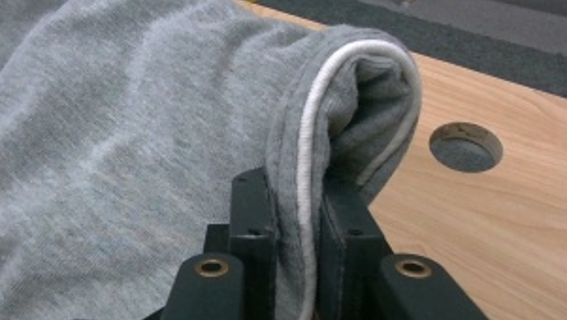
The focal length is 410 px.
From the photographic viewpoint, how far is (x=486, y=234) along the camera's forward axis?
0.266 metres

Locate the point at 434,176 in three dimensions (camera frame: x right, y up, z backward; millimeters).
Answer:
(106, -12, -298)

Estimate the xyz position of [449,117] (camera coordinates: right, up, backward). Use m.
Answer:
(0.129, 0.033, -0.333)

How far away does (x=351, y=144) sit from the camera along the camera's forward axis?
0.332 feet

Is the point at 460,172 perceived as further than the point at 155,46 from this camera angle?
Yes

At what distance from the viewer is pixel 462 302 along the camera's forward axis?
0.202 ft

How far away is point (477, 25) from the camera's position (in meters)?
1.397

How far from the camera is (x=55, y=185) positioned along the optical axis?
110 millimetres

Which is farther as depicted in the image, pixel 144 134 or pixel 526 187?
pixel 526 187

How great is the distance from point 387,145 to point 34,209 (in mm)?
96

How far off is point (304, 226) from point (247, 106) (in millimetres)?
37

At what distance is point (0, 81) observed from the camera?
0.130m

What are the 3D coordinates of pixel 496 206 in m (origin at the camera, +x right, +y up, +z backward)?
(0.139, -0.031, -0.278)

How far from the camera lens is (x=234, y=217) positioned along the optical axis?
79 millimetres

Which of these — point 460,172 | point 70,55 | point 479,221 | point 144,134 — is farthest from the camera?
point 460,172

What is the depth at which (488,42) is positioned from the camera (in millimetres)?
1335

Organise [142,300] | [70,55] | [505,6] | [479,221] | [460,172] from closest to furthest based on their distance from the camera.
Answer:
[142,300]
[70,55]
[479,221]
[460,172]
[505,6]

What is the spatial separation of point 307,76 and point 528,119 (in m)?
0.292

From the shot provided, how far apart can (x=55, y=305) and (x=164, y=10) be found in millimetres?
101

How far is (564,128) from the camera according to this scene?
316mm

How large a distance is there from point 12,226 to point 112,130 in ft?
0.125

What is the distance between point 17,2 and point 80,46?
0.041 m
